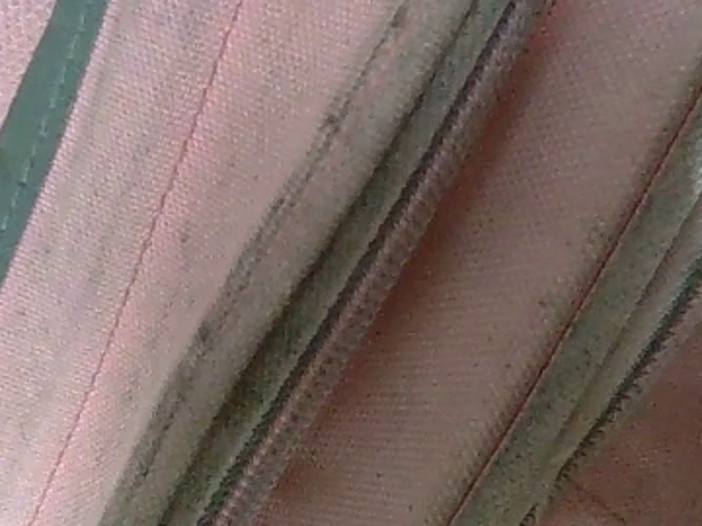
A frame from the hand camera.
Q1. The spot at (488, 254) closer than 20 cm to the lens?
A1. yes

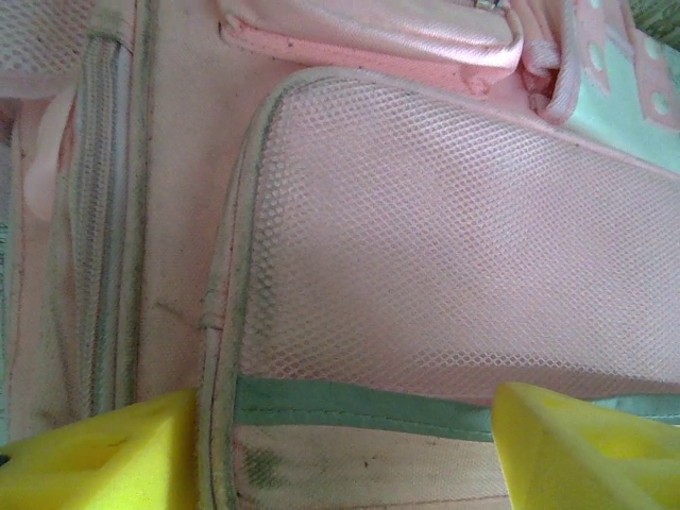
Q2. The spot at (462, 374) closer than 5.5 cm to the lens?
A2. no

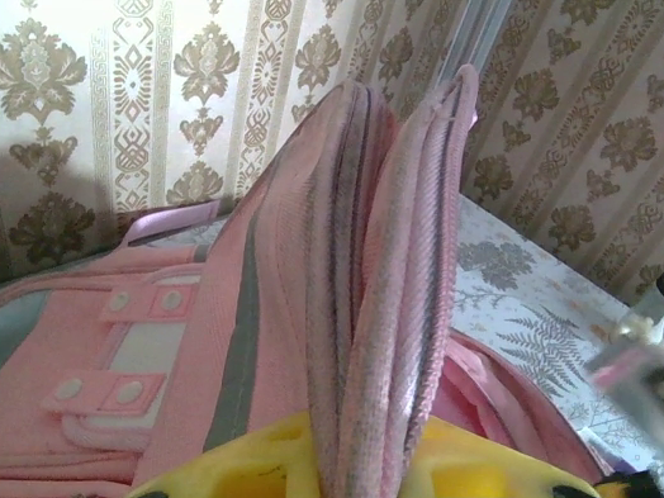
Q3. The spot at (635, 262) closer than 150 cm to the lens?
A3. yes

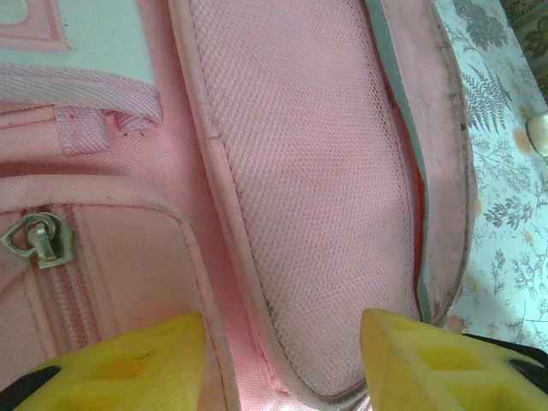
Q4. The spot at (169, 116) closer than 20 cm to the lens?
A4. yes

